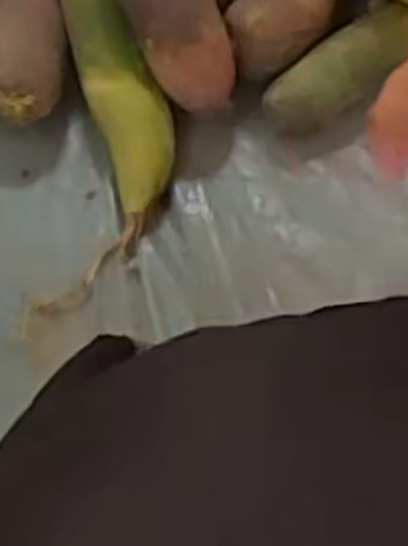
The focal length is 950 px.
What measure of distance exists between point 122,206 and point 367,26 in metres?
0.234

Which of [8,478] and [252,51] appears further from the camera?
[252,51]

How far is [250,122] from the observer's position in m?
0.737

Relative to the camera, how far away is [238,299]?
68.9 centimetres

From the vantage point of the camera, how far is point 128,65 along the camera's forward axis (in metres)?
0.688

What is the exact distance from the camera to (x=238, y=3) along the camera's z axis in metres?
0.725

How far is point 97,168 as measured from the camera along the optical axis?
2.426 ft

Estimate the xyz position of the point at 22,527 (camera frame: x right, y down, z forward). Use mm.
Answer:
(-48, 67, 262)

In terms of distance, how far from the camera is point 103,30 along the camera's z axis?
68.6 centimetres

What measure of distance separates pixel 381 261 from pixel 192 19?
0.738 feet

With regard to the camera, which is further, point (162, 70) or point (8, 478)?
point (162, 70)

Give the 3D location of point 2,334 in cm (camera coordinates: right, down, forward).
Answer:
(-14.2, 4.3, 68.1)

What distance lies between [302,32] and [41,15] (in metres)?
0.201

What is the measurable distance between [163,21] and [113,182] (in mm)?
133

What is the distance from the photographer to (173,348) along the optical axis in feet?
0.945

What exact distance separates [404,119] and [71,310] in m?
0.282

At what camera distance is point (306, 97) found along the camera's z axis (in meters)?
0.698

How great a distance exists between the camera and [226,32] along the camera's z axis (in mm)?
702

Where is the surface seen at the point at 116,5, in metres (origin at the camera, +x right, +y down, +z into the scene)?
(-0.064, -0.195, 0.680)

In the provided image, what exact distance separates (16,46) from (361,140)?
27.1 cm
